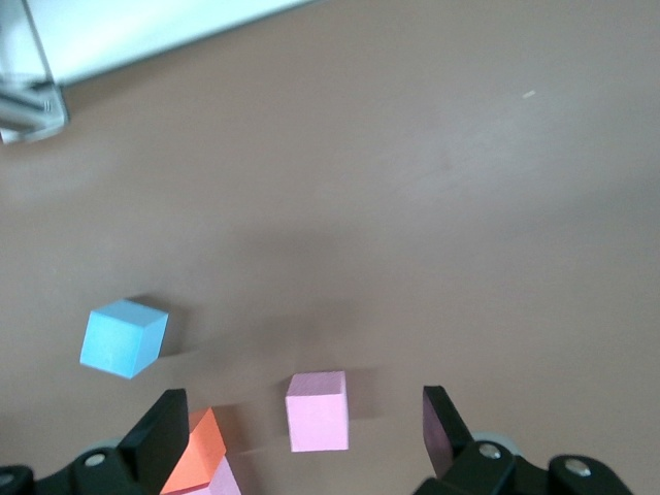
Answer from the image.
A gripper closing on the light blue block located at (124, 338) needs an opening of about 0.083 m.
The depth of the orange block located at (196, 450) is 0.434 m.
